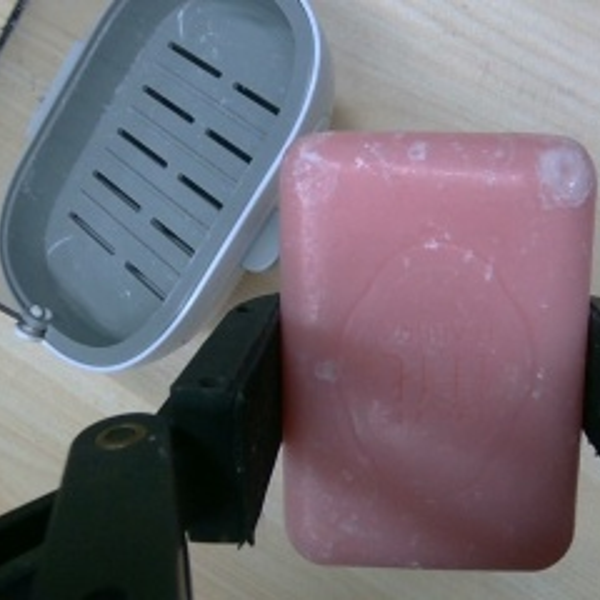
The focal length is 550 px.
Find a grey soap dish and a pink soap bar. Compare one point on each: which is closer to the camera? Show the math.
Grey soap dish: at (143, 101), depth ≈ 18.0 cm
Pink soap bar: at (438, 218), depth ≈ 8.1 cm
Comparison: 8.1 < 18.0
Answer: pink soap bar
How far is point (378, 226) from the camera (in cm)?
8.1
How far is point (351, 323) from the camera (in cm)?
8.4
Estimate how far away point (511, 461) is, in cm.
8.6
